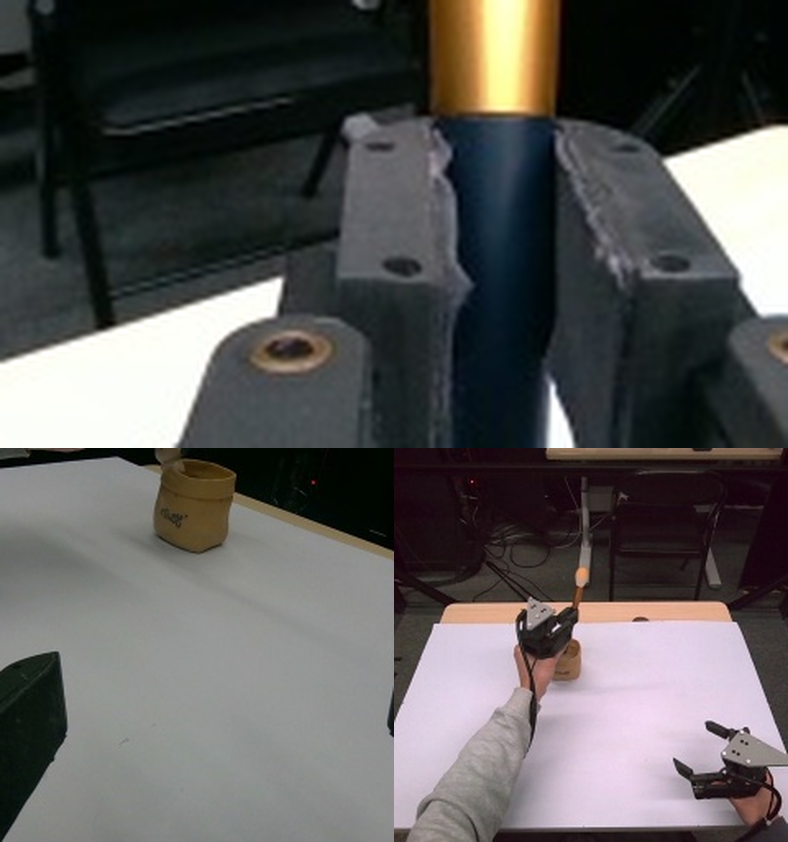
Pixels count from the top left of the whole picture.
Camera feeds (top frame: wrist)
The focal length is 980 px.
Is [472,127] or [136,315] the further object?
[136,315]

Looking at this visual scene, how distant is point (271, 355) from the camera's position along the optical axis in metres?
0.072

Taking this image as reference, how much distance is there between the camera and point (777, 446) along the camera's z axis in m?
0.064

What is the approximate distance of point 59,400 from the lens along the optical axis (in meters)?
0.351

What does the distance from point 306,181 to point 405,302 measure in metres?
1.601

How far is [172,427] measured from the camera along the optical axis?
13.45 inches

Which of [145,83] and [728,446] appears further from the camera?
[145,83]

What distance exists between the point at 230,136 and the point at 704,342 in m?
0.995

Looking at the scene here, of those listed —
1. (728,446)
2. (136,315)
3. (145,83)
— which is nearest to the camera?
(728,446)

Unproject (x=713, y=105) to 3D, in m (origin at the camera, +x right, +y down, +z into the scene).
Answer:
(0.446, -0.165, 1.332)

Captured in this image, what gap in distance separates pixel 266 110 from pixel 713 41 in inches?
24.90

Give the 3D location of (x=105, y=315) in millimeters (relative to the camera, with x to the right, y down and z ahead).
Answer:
(-345, 110, 1180)

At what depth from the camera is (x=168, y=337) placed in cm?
38.2

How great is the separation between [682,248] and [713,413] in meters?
0.013

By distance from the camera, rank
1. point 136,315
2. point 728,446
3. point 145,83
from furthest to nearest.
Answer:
point 136,315 → point 145,83 → point 728,446

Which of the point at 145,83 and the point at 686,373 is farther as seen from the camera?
the point at 145,83

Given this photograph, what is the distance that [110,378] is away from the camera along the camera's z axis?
362mm

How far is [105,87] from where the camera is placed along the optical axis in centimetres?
100.9

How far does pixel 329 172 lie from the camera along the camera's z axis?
5.532ft

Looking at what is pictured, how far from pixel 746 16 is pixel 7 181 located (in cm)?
119.3

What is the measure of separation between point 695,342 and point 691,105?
53.81 inches

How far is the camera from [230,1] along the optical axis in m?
1.199

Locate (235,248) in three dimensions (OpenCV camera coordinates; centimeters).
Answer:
(-24.1, 3.7, 149.7)
